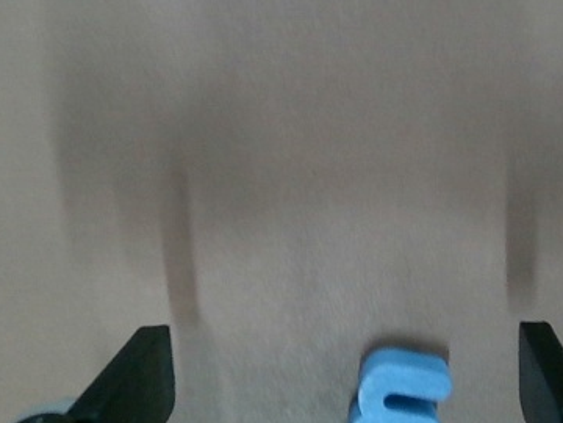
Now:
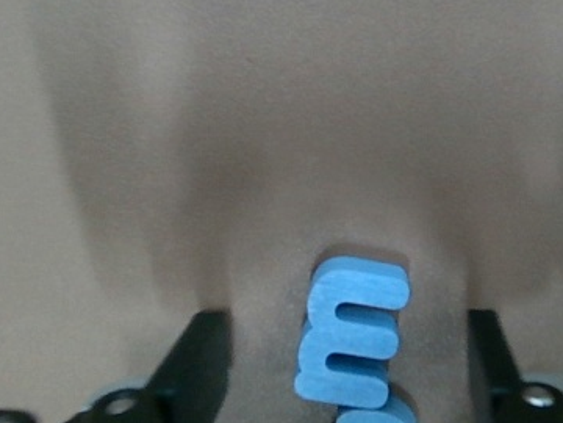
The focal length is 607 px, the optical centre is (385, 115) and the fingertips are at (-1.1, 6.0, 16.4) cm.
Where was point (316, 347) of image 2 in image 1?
out of view
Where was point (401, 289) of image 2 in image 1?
[444, 382]
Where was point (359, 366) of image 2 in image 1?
out of view
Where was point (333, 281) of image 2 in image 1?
[383, 374]
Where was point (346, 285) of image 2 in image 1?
[395, 379]
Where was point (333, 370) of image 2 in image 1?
out of view
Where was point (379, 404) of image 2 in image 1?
out of view
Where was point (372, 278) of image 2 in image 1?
[419, 372]
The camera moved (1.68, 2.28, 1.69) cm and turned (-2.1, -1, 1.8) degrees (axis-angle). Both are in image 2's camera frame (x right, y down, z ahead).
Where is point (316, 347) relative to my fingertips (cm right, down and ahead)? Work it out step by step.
In image 1: out of view, so can't triangulate
Depth by eye ≈ 14.7 cm
Right of the camera = (x − centre x) × depth / focal length = (316 − 385) × 14.7 / 607 = -1.7 cm
Down from the camera = (y − centre y) × depth / focal length = (347 − 115) × 14.7 / 607 = 5.6 cm
From the fingertips = (right, down, depth) − fingertips = (-1.7, 5.6, 14.7) − (-1.1, 6.0, 16.4) = (-0.6, -0.4, -1.7) cm
If I closed now, would that point be between the fingertips? yes
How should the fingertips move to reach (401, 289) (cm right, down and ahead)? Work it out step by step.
In image 1: (444, 382)
Lens distortion: small
Without the rotation = (444, 382) rotated by (2.1, 1, -1.8) degrees = (462, 354)
Shift in y = 354 − 289 = 65 px
Pixels from centre = 354 − 115 = 239 px
Depth = (focal length × move down − pixels from centre × move ahead) / shift = (607 × 2.28 − 239 × 1.69) / 65 = (1383.96 − 403.91) / 65 = 980.05 / 65 = 15.1 cm
Right of the camera = (x − centre x) × depth / focal length = (401 − 385) × 15.1 / 607 = 0.4 cm
Down from the camera = (y − centre y) × depth / focal length = (289 − 115) × 15.1 / 607 = 4.3 cm
From the fingertips = (right, down, depth) − fingertips = (0.4, 4.3, 15.1) − (-1.1, 6.0, 16.4) = (1.5, -1.7, -1.3) cm
If I closed now, would that point be between the fingertips? no
